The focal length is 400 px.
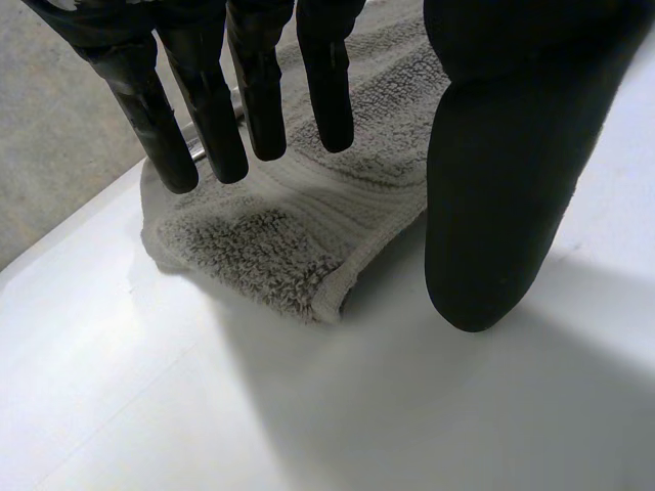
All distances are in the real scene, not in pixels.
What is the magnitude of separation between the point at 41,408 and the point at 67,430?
0.04m

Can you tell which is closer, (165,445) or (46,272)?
(165,445)

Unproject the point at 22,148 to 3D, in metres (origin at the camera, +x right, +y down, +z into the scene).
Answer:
(-0.418, -0.137, 0.544)

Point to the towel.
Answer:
[298, 235]

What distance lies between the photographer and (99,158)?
1.934ft

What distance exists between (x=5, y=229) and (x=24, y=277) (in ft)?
0.69

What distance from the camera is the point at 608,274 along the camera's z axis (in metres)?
0.11

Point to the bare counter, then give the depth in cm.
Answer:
[155, 389], 15.2 cm

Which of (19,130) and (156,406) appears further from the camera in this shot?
(19,130)

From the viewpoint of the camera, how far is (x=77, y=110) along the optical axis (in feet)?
1.83

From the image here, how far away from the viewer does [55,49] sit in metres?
0.53

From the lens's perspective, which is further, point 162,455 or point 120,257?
point 120,257

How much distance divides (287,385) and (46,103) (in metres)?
0.61

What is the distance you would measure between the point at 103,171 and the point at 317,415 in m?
0.61

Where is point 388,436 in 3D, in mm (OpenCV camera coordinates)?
(15, 47, 101)

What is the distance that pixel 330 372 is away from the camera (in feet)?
0.39

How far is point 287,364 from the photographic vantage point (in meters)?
0.13

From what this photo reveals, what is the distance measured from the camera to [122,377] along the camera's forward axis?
0.555 ft

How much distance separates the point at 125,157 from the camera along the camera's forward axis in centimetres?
60.4
